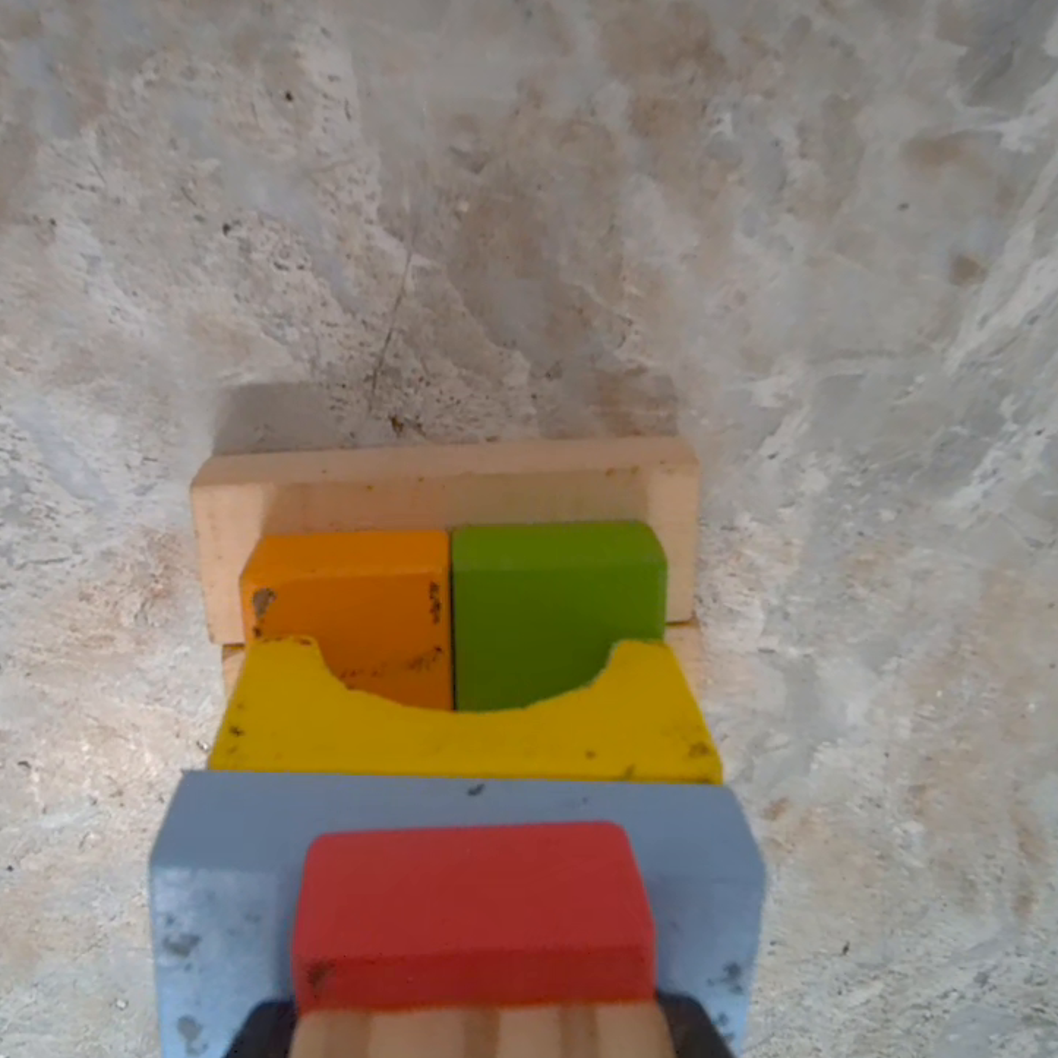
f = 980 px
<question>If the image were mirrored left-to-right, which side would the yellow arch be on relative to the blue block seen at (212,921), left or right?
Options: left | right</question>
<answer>left</answer>
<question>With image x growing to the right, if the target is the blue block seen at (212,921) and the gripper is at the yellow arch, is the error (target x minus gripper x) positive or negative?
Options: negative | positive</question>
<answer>negative</answer>
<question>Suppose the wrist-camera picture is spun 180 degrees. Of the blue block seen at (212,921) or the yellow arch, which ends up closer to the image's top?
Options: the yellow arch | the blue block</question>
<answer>the blue block</answer>
